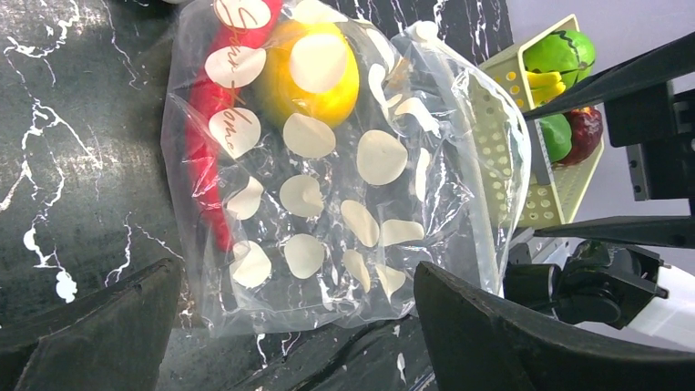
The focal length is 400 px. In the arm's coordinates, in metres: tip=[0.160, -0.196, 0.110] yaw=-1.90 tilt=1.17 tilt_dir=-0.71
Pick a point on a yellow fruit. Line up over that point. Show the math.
Yellow fruit: at (307, 84)
Going straight down, the gripper lands at: (203, 272)
Error right in the picture ≈ 0.026 m
Error up in the picture ≈ 0.091 m
Picture right, in the arm's axes = (cos(yaw), sin(yaw)) = (cos(-1.90), sin(-1.90)) = (-0.323, -0.946)
Picture up, in the arm's axes = (-sin(yaw), cos(yaw)) = (0.946, -0.323)
Move = error right · picture right + error up · picture up = 0.026 · (-0.323, -0.946) + 0.091 · (0.946, -0.323) = (0.078, -0.054) m
New position = tip + move = (0.160, -0.196) + (0.078, -0.054) = (0.238, -0.250) m
Distance to move = √(0.078² + (-0.054)²) = 0.095 m
Lined up to begin with (within 0.02 m)? 0.095 ≥ 0.02, so no
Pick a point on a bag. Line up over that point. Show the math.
Bag: at (347, 146)
Going straight down, the gripper lands at: (203, 272)
Error right in the picture ≈ 0.056 m
Error up in the picture ≈ 0.067 m
Picture right, in the arm's axes = (cos(yaw), sin(yaw)) = (cos(-1.90), sin(-1.90)) = (-0.323, -0.946)
Picture up, in the arm's axes = (-sin(yaw), cos(yaw)) = (0.946, -0.323)
Move = error right · picture right + error up · picture up = 0.056 · (-0.323, -0.946) + 0.067 · (0.946, -0.323) = (0.045, -0.075) m
New position = tip + move = (0.160, -0.196) + (0.045, -0.075) = (0.205, -0.271) m
Distance to move = √(0.045² + (-0.075)²) = 0.087 m
Lined up to begin with (within 0.02 m)? 0.087 ≥ 0.02, so no
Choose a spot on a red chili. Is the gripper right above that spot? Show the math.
Red chili: at (210, 99)
Going straight down, the gripper lands at: (203, 272)
Error right in the picture ≈ -0.011 m
Error up in the picture ≈ 0.083 m
Picture right, in the arm's axes = (cos(yaw), sin(yaw)) = (cos(-1.90), sin(-1.90)) = (-0.323, -0.946)
Picture up, in the arm's axes = (-sin(yaw), cos(yaw)) = (0.946, -0.323)
Move = error right · picture right + error up · picture up = -0.011 · (-0.323, -0.946) + 0.083 · (0.946, -0.323) = (0.082, -0.016) m
New position = tip + move = (0.160, -0.196) + (0.082, -0.016) = (0.242, -0.212) m
Distance to move = √(0.082² + (-0.016)²) = 0.084 m
Lined up (within 0.02 m)? 0.084 ≥ 0.02, so no
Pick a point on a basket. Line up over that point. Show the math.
Basket: at (503, 70)
Going straight down, the gripper lands at: (203, 272)
Error right in the picture ≈ 0.309 m
Error up in the picture ≈ 0.211 m
Picture right, in the arm's axes = (cos(yaw), sin(yaw)) = (cos(-1.90), sin(-1.90)) = (-0.323, -0.946)
Picture up, in the arm's axes = (-sin(yaw), cos(yaw)) = (0.946, -0.323)
Move = error right · picture right + error up · picture up = 0.309 · (-0.323, -0.946) + 0.211 · (0.946, -0.323) = (0.100, -0.360) m
New position = tip + move = (0.160, -0.196) + (0.100, -0.360) = (0.260, -0.556) m
Distance to move = √(0.100² + (-0.360)²) = 0.374 m
Lined up to begin with (within 0.02 m)? 0.374 ≥ 0.02, so no
